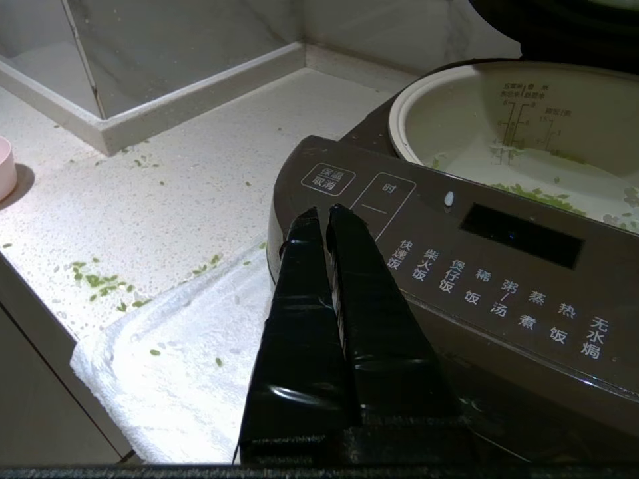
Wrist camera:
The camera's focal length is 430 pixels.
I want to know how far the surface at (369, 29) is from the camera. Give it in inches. 27.5 inches.
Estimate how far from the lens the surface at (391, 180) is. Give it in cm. About 19.4 centimetres.
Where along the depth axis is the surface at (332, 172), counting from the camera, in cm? 20.2 centimetres or so.
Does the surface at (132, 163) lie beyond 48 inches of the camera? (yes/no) No.
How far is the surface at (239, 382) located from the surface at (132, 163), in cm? Roughly 36.2 centimetres.
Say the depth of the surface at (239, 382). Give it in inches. Close to 12.7 inches.
